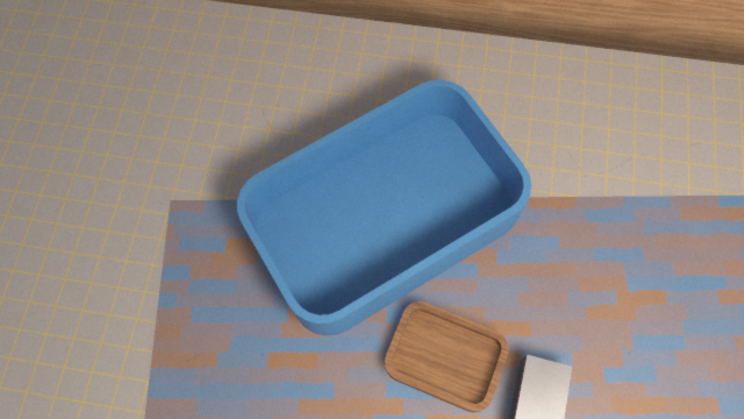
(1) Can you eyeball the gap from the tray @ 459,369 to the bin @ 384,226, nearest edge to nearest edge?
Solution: Roughly 1.3 cm.
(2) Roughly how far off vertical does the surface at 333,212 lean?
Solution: Roughly 90 deg.
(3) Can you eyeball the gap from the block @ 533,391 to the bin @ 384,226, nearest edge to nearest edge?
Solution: Roughly 11.1 cm.
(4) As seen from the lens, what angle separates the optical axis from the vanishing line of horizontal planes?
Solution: Roughly 69 deg.
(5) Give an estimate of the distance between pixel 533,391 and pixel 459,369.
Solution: Roughly 7.2 cm.
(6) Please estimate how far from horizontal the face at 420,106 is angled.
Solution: Roughly 90 deg.
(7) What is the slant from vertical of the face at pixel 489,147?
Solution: Roughly 0 deg.
